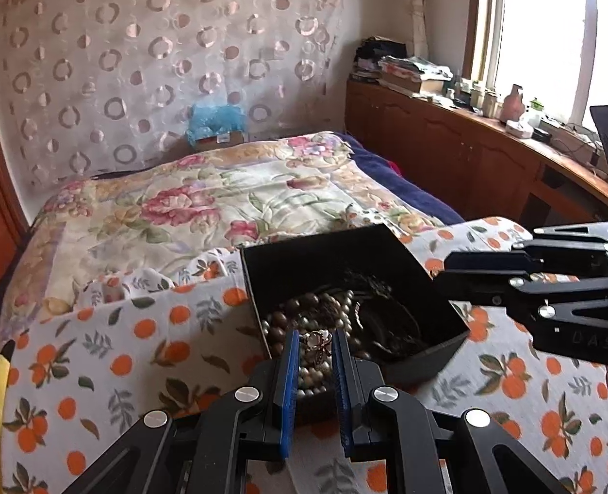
<question>How far does the spot at pixel (175, 244) lie from the point of view of this shot? Measure in m.</question>
<answer>about 0.76 m</answer>
<question>I want to know how far the spot at pixel (396, 142) is from the camera. Measure in m.</question>
<answer>about 1.72 m</answer>
<question>Relative to the camera, is the stone located at (316, 339) nearer than the spot at pixel (150, 116)? Return a boolean.</question>
<answer>true</answer>
